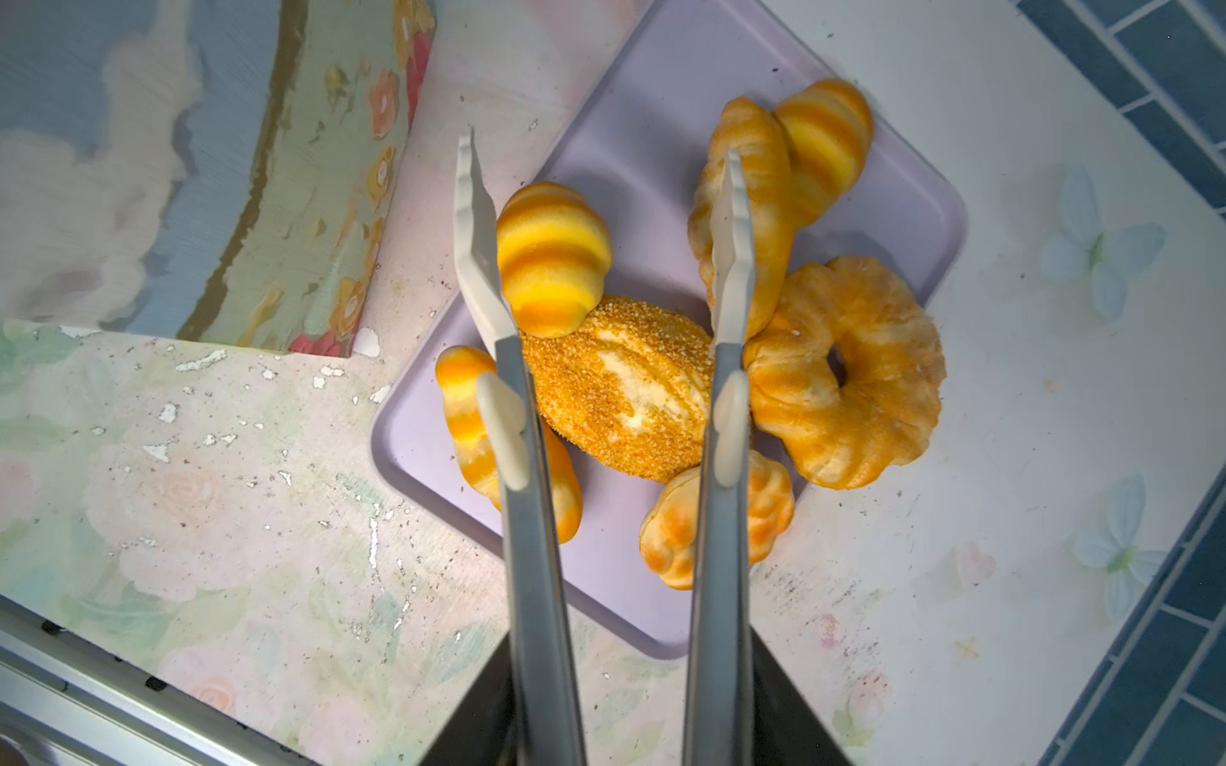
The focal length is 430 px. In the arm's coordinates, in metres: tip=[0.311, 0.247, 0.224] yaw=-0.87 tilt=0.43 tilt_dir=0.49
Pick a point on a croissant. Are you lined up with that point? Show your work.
Croissant: at (461, 362)
Going straight down, the gripper lands at: (589, 464)
Error right in the image ≈ -0.075 m
Error up in the image ≈ 0.065 m
Image right, in the arm's axes = (cos(yaw), sin(yaw)) = (cos(-0.87), sin(-0.87)) = (0.645, -0.764)
Image up, in the arm's axes = (-sin(yaw), cos(yaw)) = (0.764, 0.645)
Move = error right × image right + error up × image up = -0.075 × (0.645, -0.764) + 0.065 × (0.764, 0.645) = (0.001, 0.099) m
Goal = tip + move = (0.311, 0.247) + (0.001, 0.099) = (0.312, 0.346) m
Length of the move = √(0.001² + 0.099²) = 0.099 m
Lined up (within 0.02 m)? 0.099 ≥ 0.02, so no
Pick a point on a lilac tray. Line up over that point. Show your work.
Lilac tray: at (709, 52)
Going straight down, the gripper lands at: (589, 464)
Error right in the image ≈ 0.082 m
Error up in the image ≈ 0.266 m
Image right, in the arm's axes = (cos(yaw), sin(yaw)) = (cos(-0.87), sin(-0.87)) = (0.645, -0.764)
Image up, in the arm's axes = (-sin(yaw), cos(yaw)) = (0.764, 0.645)
Move = error right × image right + error up × image up = 0.082 × (0.645, -0.764) + 0.266 × (0.764, 0.645) = (0.256, 0.109) m
Goal = tip + move = (0.311, 0.247) + (0.256, 0.109) = (0.567, 0.356) m
Length of the move = √(0.256² + 0.109²) = 0.278 m
Lined up before the move (within 0.02 m)? 0.278 ≥ 0.02, so no
